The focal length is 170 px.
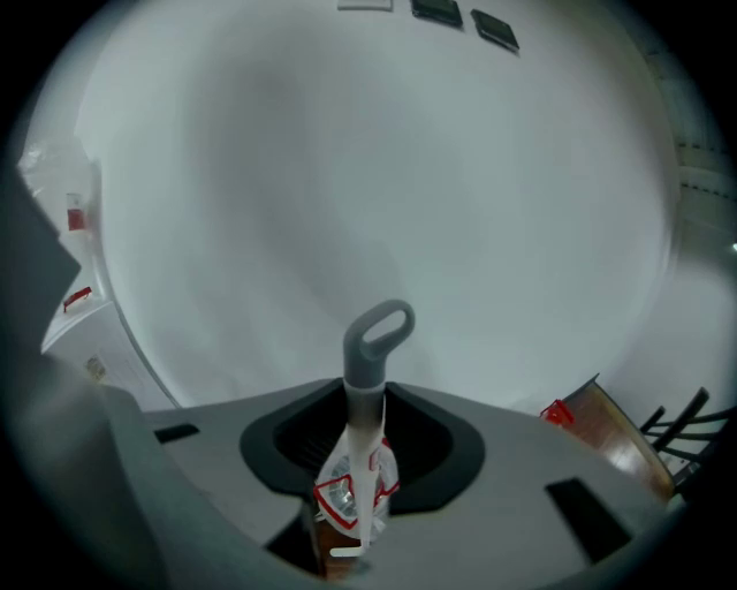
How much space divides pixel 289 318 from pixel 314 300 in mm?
56

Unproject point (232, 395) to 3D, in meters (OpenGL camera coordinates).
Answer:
(-0.327, -0.250, -0.314)

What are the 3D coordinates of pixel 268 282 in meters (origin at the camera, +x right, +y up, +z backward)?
(-0.149, 0.013, -0.238)

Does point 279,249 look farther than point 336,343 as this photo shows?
No

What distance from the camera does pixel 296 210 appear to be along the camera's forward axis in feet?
0.671

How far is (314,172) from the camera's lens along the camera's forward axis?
7.42 inches

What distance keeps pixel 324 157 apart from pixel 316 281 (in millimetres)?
167

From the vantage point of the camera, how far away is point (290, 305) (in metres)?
0.255

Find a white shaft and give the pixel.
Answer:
(365,461)

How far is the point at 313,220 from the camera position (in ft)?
0.695

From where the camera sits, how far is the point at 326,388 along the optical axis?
0.089 meters

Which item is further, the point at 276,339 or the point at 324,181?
the point at 276,339

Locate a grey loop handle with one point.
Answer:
[375, 340]

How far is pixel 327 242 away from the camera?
0.735ft

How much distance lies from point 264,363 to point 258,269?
0.191 metres

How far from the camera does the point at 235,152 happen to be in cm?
16.4

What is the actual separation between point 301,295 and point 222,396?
0.366 metres

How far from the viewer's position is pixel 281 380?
31.5 centimetres

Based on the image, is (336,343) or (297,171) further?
(336,343)
